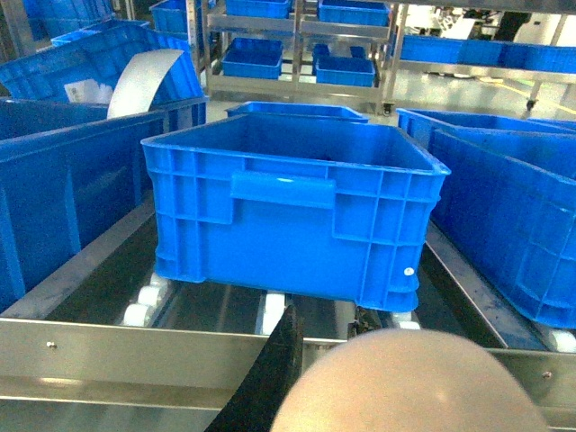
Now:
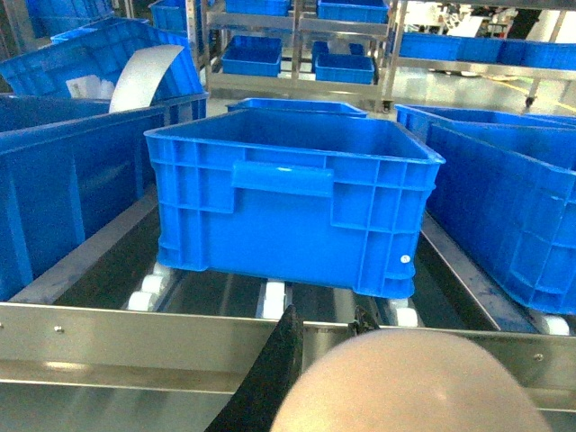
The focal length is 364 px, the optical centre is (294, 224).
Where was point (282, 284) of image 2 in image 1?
[282, 296]
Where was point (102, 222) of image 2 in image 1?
[98, 231]
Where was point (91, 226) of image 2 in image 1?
[87, 235]
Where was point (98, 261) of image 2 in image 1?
[93, 272]
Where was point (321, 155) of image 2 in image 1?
[323, 165]
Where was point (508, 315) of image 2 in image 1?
[515, 331]
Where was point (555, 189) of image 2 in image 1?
[563, 200]
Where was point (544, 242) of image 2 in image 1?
[551, 255]
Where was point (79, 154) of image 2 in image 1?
[75, 162]
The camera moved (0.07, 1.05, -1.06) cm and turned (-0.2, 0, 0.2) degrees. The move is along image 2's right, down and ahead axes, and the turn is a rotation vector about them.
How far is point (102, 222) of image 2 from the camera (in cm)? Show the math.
Match in image 1: (98, 231)
Lens distortion: small
Without the rotation = (98, 231) rotated by (0.2, 0, -0.2) degrees = (98, 230)
Shift in y = 230 − 222 = 8 px, too small to triangulate
Depth ≈ 51.2 cm
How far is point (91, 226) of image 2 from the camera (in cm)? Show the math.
Match in image 1: (87, 235)
Lens distortion: small
Without the rotation = (87, 235) rotated by (0.2, 0, -0.2) degrees = (87, 234)
Shift in y = 234 − 226 = 8 px, too small to triangulate
Depth ≈ 48.4 cm
